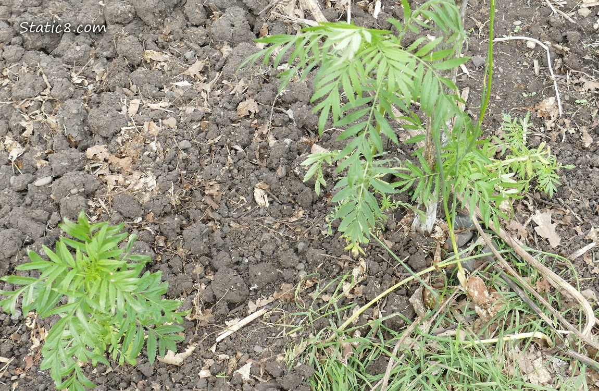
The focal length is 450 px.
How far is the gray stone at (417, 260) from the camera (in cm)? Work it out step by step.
Edges: (408, 264), (424, 255)
Real size: about 10.9 cm
Apparent size = sqrt((424 - 408)^2 + (264 - 255)^2) = 18 px
Distance = focal length * real size / apparent size = 450 * 10.9 / 18 = 272.5 cm
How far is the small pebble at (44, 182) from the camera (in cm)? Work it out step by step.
Edges: (33, 184), (52, 178)
Real size: about 12.7 cm
Apparent size = sqrt((52 - 33)^2 + (184 - 178)^2) = 20 px
Distance = focal length * real size / apparent size = 450 * 12.7 / 20 = 285.8 cm
